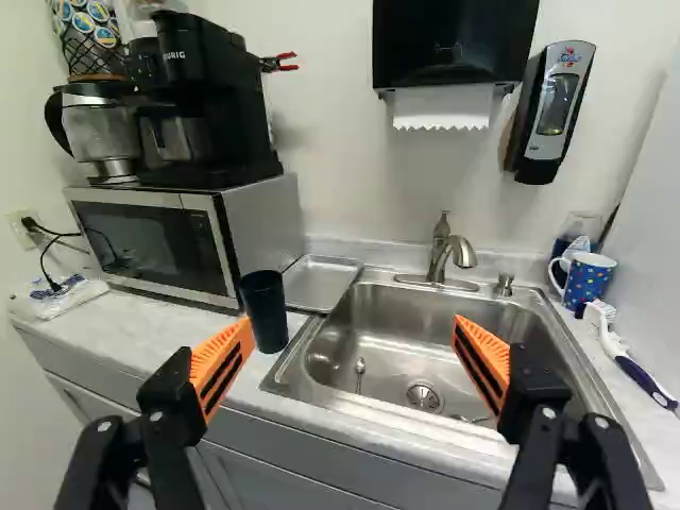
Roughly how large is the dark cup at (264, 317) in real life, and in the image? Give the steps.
Real size ≈ 17.8 cm
Endpoints: (260, 271), (268, 353)
Size in the image = √((268 - 260)² + (353 - 271)²) = 82 px
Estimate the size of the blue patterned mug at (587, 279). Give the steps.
Real size ≈ 12.3 cm
Endpoints: (575, 253), (596, 298)
Size in the image = √((596 - 575)² + (298 - 253)²) = 50 px
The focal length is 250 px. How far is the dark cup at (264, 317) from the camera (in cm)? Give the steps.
Depth = focal length × real size / size in the image = 250 × 17.8 / 82 = 54.3 cm
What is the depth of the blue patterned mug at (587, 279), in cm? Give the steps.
Depth = focal length × real size / size in the image = 250 × 12.3 / 50 = 61.5 cm
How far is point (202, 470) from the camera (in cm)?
67.3
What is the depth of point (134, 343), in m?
0.586
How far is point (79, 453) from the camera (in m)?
0.088
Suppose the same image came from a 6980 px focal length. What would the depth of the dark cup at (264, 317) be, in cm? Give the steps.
Depth = focal length × real size / size in the image = 6980 × 17.8 / 82 = 1515.2 cm
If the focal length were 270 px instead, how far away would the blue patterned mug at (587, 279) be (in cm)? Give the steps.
Depth = focal length × real size / size in the image = 270 × 12.3 / 50 = 66.4 cm
